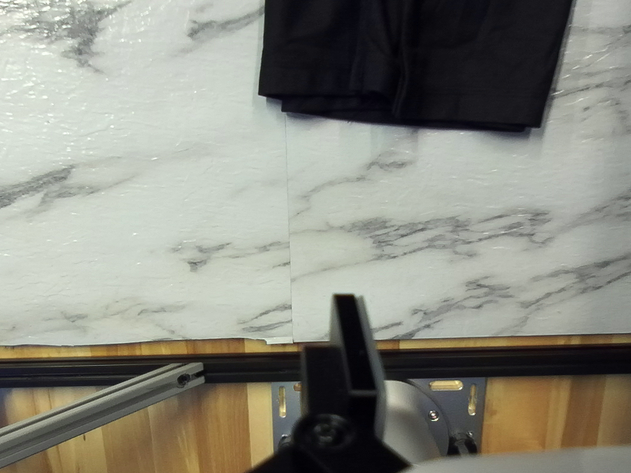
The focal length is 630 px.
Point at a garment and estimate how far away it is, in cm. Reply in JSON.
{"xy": [427, 53], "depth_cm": 45.1}
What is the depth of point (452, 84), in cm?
45.7
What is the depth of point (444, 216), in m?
0.50
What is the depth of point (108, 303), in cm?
53.3
